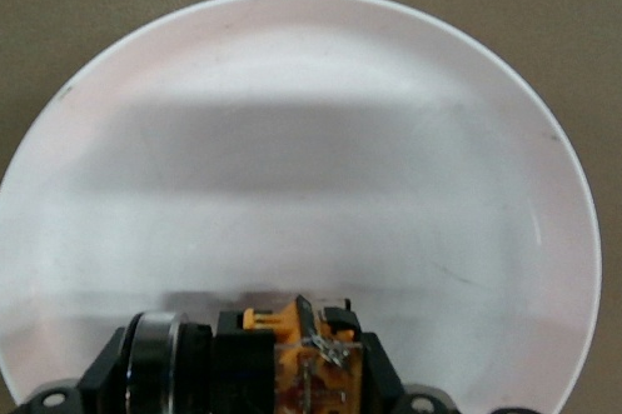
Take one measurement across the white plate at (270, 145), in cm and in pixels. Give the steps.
True size ≈ 16.5 cm
Opposite edges: (1, 187), (593, 213)
Apparent size = √((593 - 1)² + (213 - 187)²) = 593 px
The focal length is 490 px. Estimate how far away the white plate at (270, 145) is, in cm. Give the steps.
Distance from the camera = focal length × true size / apparent size = 490 × 16.5 / 593 = 13.6 cm
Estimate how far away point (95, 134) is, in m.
0.137
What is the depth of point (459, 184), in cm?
15.0
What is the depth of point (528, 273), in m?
0.155
